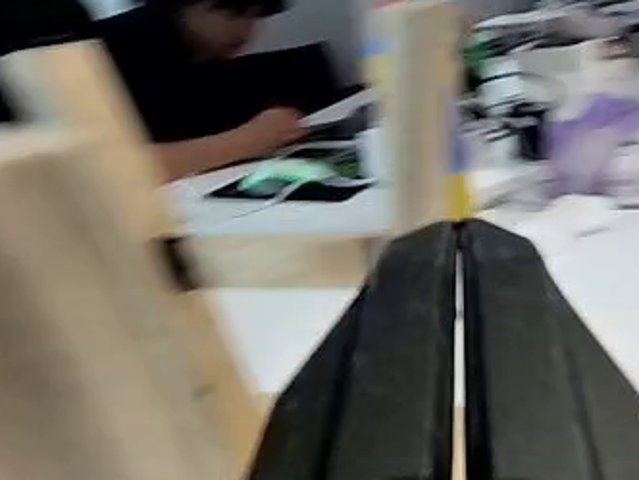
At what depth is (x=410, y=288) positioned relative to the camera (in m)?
0.07

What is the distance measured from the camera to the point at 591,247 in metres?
0.50

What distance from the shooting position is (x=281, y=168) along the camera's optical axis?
2.917 feet

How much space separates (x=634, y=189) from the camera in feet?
1.96

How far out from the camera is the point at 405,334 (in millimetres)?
67

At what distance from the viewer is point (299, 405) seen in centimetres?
6.6

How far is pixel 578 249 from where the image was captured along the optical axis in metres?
0.51

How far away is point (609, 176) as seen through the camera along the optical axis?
0.58 meters

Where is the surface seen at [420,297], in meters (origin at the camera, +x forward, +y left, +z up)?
(0.072, -0.013, -0.007)

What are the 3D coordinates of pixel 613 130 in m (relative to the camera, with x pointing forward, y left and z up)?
(0.570, -0.308, 0.116)

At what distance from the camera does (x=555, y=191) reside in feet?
2.12
